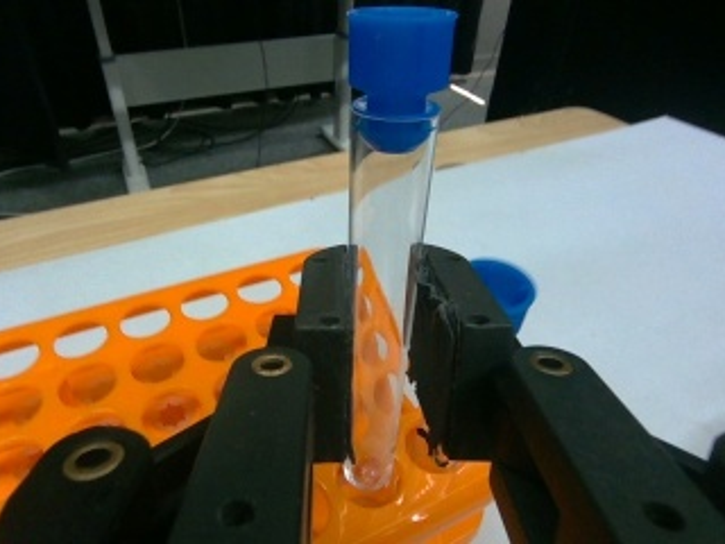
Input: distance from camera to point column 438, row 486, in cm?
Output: 13.8 cm
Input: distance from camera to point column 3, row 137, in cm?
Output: 141.5 cm
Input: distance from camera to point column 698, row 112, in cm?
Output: 103.3 cm
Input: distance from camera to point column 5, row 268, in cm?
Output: 29.5 cm
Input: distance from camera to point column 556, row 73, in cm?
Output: 136.5 cm
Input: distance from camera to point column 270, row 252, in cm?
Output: 29.7 cm
